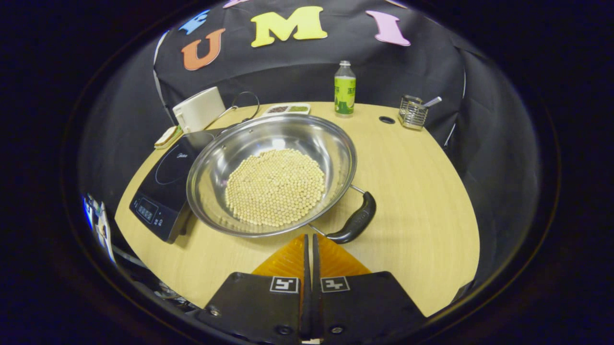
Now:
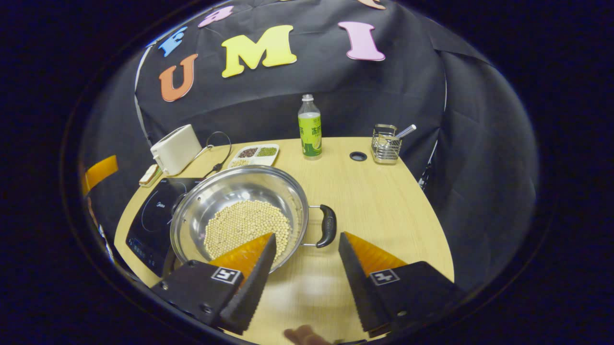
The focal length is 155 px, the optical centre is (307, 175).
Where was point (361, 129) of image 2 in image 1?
[387, 100]
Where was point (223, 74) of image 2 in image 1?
[253, 44]
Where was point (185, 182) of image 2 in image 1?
[211, 132]
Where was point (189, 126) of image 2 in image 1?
[214, 88]
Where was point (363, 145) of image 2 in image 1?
[390, 113]
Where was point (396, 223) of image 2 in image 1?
[428, 178]
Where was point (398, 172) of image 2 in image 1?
[425, 138]
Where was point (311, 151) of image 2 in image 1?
[344, 108]
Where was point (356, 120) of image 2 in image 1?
[382, 94]
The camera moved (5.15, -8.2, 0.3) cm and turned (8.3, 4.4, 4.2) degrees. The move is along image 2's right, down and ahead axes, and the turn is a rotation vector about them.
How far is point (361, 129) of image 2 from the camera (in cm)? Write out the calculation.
In image 1: (387, 100)
Lens distortion: too large to triangulate
Depth by eye ≈ 68.7 cm
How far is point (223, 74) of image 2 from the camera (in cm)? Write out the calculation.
In image 1: (253, 44)
Lens distortion: too large to triangulate
Depth by eye ≈ 49.7 cm
